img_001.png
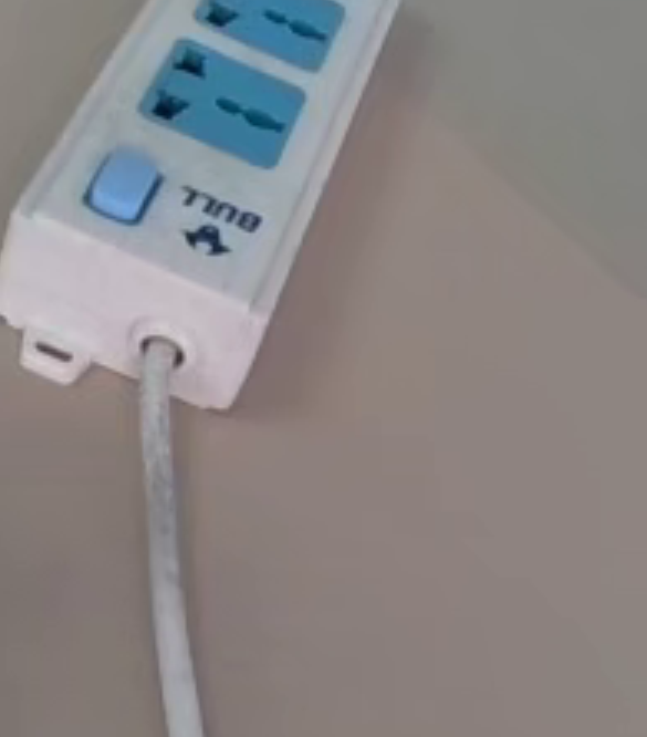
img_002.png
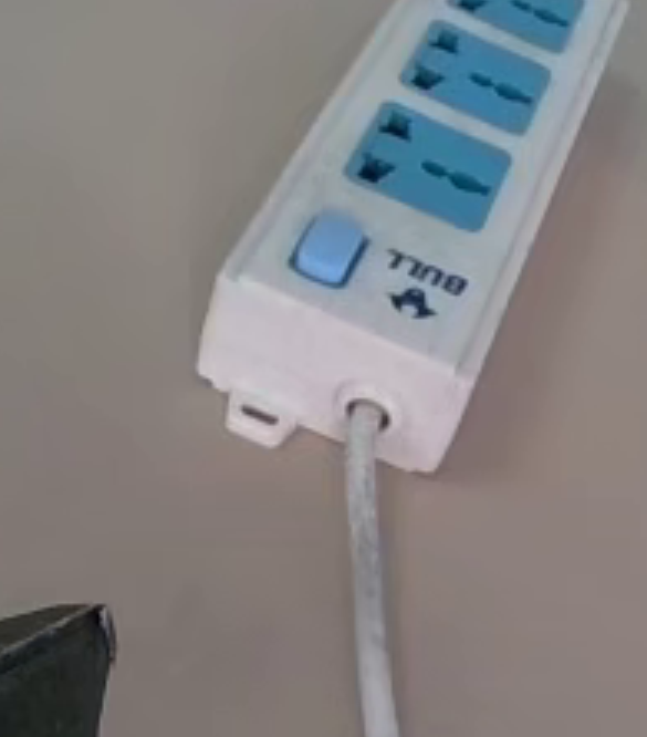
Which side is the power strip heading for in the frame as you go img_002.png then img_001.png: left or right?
left
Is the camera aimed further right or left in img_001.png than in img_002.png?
right
